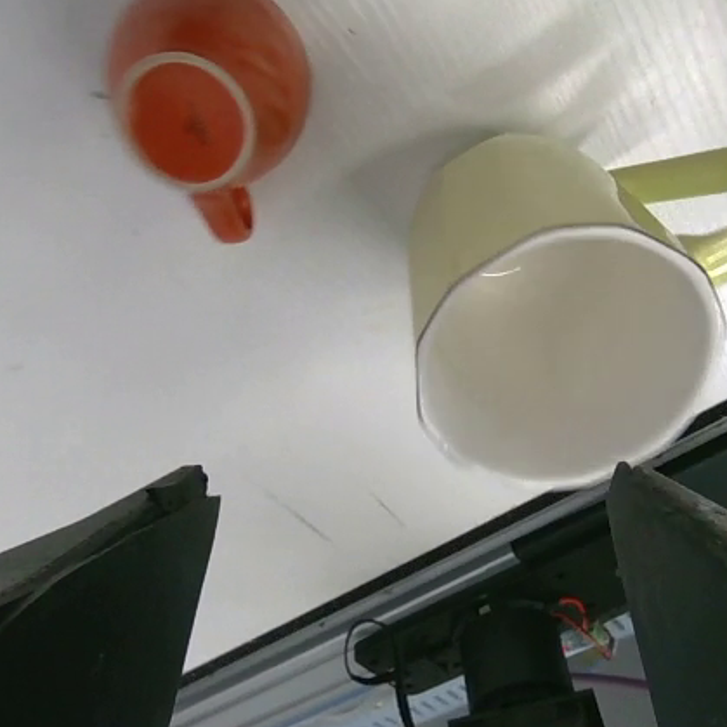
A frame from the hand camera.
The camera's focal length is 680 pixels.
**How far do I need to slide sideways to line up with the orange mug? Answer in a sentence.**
The lateral move that lines the hand up with the orange mug is 6 cm left.

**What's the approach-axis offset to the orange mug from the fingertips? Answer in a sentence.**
Only counting the approach direction, the orange mug is forward of the fingertip plane by 10 cm.

